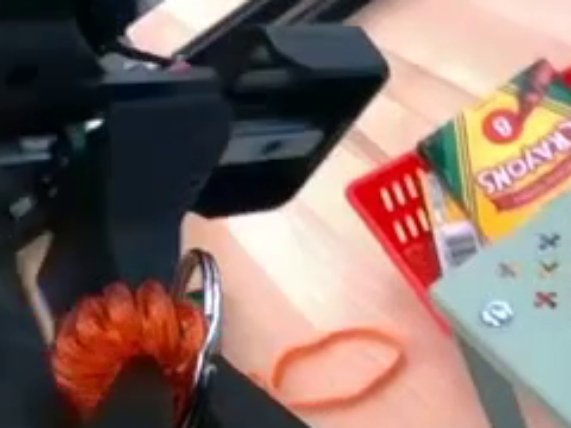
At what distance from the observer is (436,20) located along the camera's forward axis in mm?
596

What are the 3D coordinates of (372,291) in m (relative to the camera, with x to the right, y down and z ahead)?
(0.046, 0.044, 0.453)

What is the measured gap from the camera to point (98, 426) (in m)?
0.078

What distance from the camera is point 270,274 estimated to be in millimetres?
484

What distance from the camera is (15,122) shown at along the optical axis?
148 mm

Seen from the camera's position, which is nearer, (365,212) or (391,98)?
(365,212)

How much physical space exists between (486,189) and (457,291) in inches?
5.75

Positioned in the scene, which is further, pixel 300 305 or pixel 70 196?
pixel 300 305

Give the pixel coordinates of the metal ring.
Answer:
(208, 310)

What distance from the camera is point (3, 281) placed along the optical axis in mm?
121

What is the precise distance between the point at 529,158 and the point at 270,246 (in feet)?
0.531

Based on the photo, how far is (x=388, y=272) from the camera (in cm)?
45.9

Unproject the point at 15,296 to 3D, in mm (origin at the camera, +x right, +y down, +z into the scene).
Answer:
(-44, 13, 121)

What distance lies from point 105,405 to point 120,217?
0.061 m

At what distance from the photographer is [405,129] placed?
1.744ft

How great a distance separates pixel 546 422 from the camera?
1.227 feet

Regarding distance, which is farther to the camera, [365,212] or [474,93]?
[474,93]

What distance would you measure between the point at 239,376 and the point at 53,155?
0.078 meters
